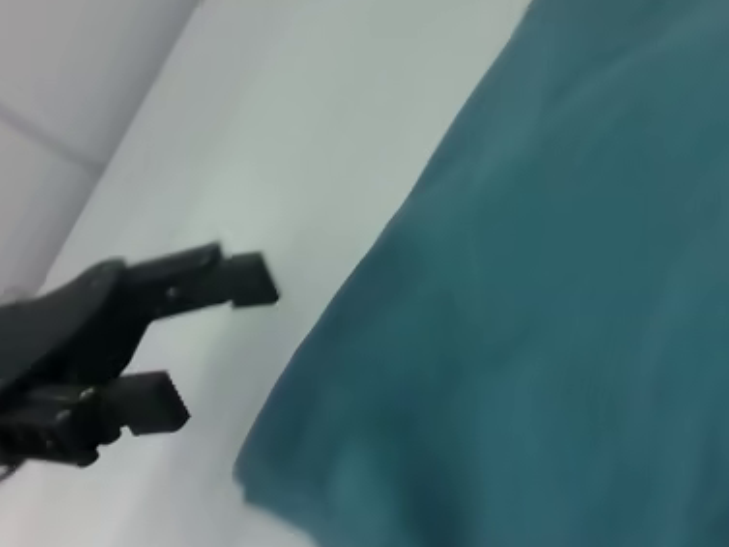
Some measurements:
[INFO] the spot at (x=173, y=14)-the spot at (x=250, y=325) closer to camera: the spot at (x=250, y=325)
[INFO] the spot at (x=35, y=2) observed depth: 96.4 cm
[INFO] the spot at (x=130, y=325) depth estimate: 51.3 cm
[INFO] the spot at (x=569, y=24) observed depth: 45.8 cm
